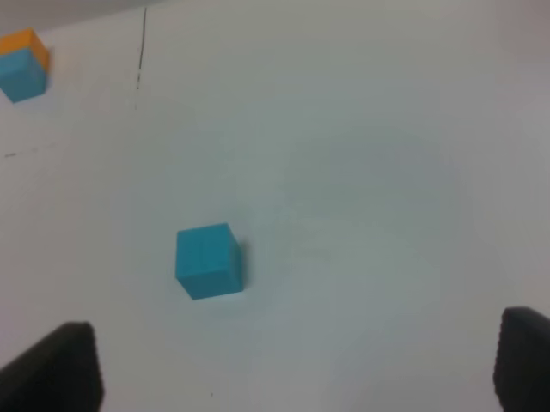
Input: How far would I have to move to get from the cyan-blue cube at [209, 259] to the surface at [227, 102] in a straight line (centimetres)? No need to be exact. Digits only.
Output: 23
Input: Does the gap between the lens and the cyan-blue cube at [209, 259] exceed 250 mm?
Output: Yep.
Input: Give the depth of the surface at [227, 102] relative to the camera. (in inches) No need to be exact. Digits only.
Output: 22
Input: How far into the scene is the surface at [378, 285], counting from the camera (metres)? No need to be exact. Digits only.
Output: 0.40
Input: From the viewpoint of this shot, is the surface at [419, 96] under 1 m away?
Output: Yep.
